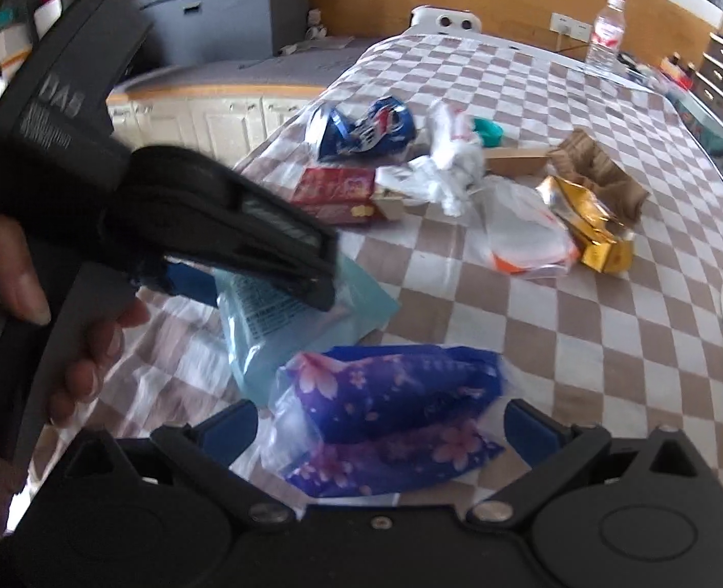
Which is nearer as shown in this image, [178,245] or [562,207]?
[178,245]

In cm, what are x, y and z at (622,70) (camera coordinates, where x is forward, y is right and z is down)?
(91.6, 88.0, -78.8)

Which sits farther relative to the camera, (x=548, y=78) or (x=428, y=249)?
(x=548, y=78)

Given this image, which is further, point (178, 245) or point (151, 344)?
point (151, 344)

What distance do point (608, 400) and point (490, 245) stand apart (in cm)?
14.7

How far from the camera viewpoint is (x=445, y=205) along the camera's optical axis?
10.37 inches

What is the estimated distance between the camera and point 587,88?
1.851ft

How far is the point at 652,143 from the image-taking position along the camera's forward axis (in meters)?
0.45

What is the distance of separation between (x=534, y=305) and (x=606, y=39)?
2.269 feet

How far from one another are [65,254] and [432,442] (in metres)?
0.18

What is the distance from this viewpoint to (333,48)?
4.215 ft

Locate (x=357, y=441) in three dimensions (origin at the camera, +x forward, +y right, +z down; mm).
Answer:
(164, -2, 67)

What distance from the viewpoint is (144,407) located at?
202 mm

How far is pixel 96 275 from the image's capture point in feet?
0.41

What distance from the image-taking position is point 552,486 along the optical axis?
59 mm

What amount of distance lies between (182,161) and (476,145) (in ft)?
0.83

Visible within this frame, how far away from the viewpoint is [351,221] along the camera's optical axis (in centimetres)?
29.7
